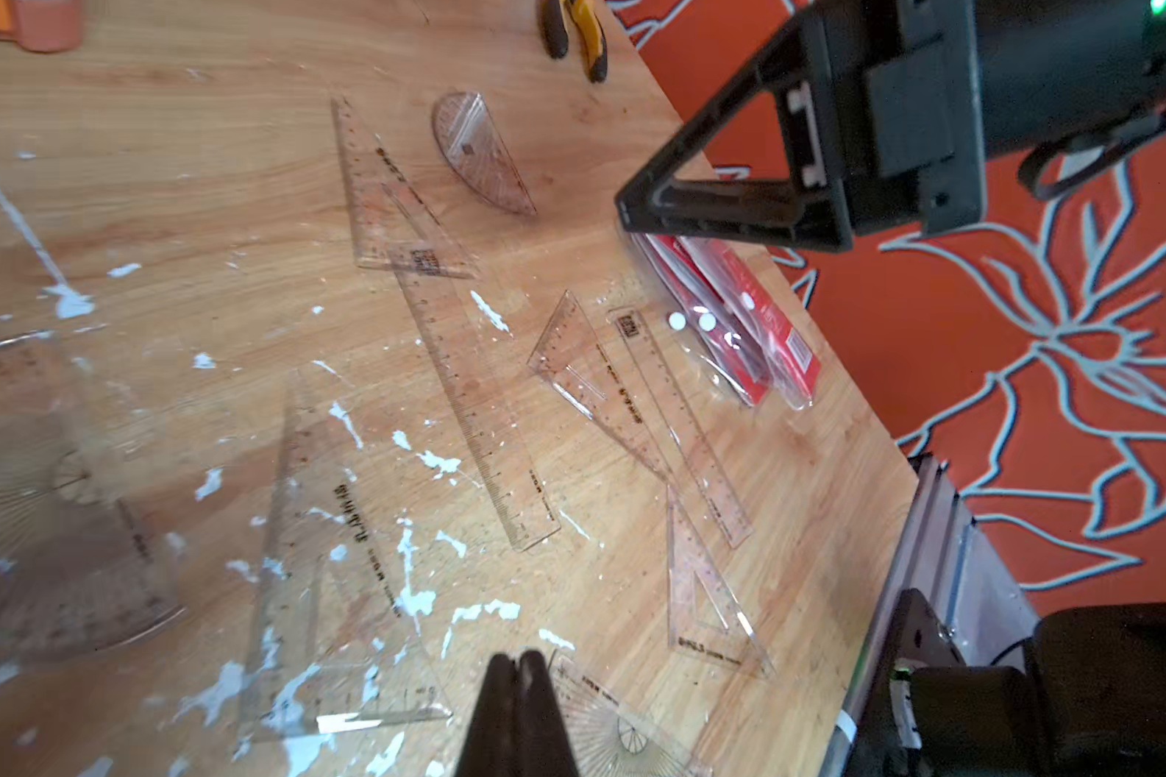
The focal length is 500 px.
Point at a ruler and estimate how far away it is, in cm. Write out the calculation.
Pixel: (401, 239)
Endpoints: (335, 117), (559, 527)
Span in pixels = √((559 - 335)² + (527 - 117)²) = 467 px
Real span ≈ 23.8 cm
Distance = focal length · real span / span in pixels = 500 · 23.8 / 467 = 25.5 cm
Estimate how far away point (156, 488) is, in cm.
16.5
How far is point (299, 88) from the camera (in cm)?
26.6
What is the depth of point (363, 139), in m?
0.277
